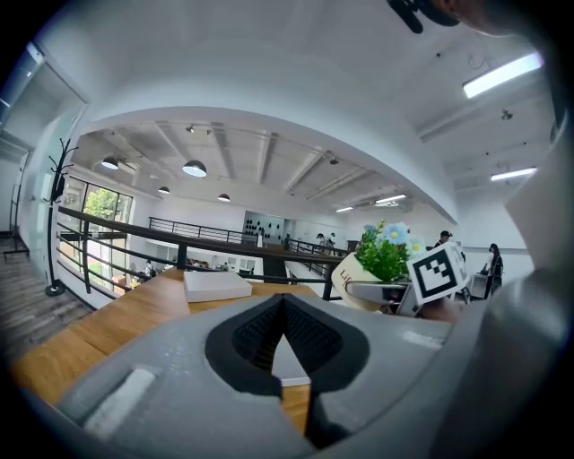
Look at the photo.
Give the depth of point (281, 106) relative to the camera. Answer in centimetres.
110.1

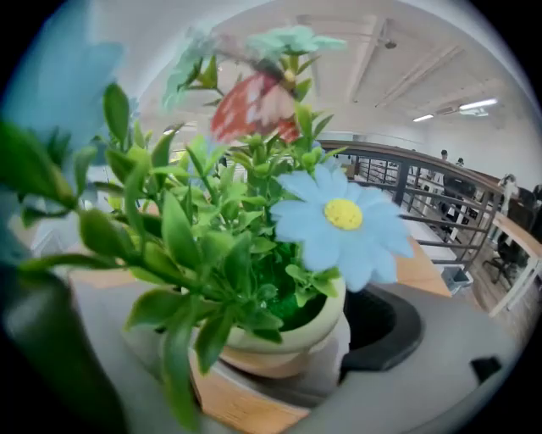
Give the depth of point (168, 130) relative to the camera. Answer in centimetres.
350.1

